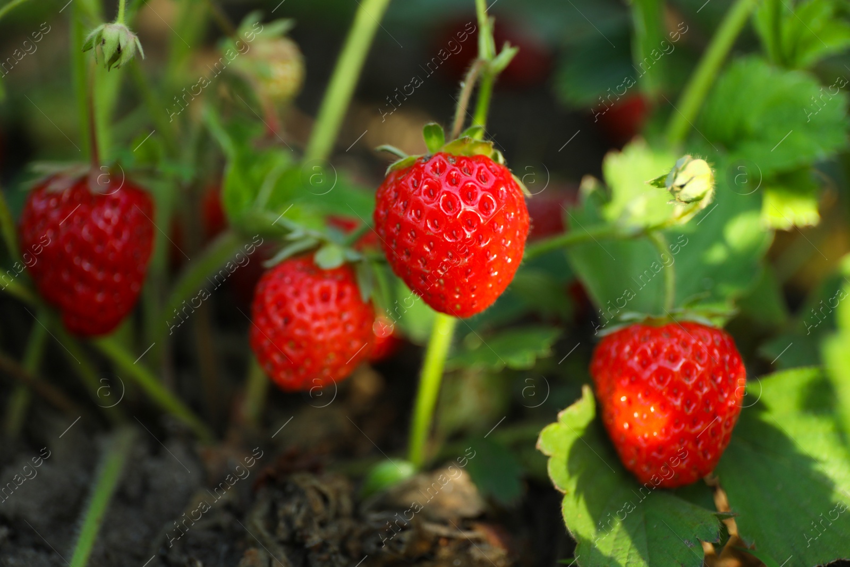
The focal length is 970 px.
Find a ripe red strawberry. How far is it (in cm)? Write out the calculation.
Location: (668, 399)
Endpoints: (663, 326), (678, 485)
Size in the image = sqrt((678 - 663)^2 + (485 - 326)^2) = 160 px
Actual size ≈ 3.2 cm
Distance = focal length * actual size / size in the image = 970 * 3.2 / 160 = 19.4 cm
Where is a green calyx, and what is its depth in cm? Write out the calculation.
Location: (452, 146)
Endpoints: (376, 148), (500, 151)
Size in the image = sqrt((500 - 376)^2 + (151 - 148)^2) = 124 px
Actual size ≈ 2.3 cm
Distance = focal length * actual size / size in the image = 970 * 2.3 / 124 = 18.0 cm
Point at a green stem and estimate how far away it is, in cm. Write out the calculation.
Location: (429, 388)
Endpoints: (414, 464), (444, 314)
Size in the image = sqrt((444 - 414)^2 + (464 - 314)^2) = 153 px
Actual size ≈ 3.4 cm
Distance = focal length * actual size / size in the image = 970 * 3.4 / 153 = 21.6 cm
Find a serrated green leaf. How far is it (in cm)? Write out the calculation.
Location: (688, 252)
Endpoints: (574, 269), (769, 242)
Size in the image = sqrt((769 - 574)^2 + (269 - 242)^2) = 197 px
Actual size ≈ 4.7 cm
Distance = focal length * actual size / size in the image = 970 * 4.7 / 197 = 23.1 cm
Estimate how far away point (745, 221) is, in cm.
23.1
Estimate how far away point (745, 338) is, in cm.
25.4
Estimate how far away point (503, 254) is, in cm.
17.8
